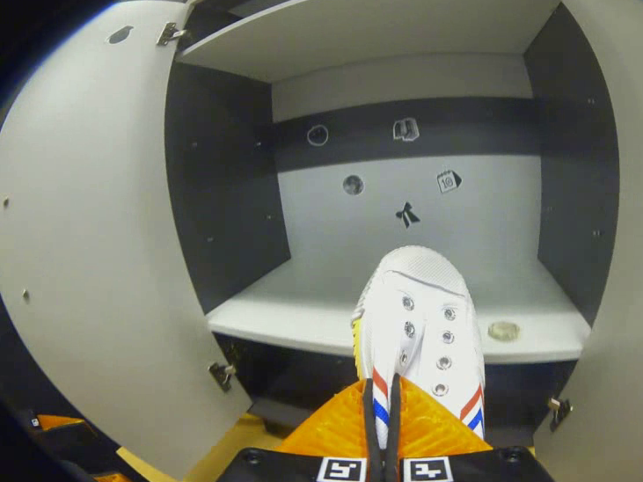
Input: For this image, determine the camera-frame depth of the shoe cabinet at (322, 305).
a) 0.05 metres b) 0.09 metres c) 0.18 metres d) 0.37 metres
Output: d
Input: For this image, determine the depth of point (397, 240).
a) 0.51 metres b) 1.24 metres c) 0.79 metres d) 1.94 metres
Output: a
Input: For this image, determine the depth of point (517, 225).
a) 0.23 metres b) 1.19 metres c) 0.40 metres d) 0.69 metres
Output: c
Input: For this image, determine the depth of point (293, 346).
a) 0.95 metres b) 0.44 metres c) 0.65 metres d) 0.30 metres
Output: d
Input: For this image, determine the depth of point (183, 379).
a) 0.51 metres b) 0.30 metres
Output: b
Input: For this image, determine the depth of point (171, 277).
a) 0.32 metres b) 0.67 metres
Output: a
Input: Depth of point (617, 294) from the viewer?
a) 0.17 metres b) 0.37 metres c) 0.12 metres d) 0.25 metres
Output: c
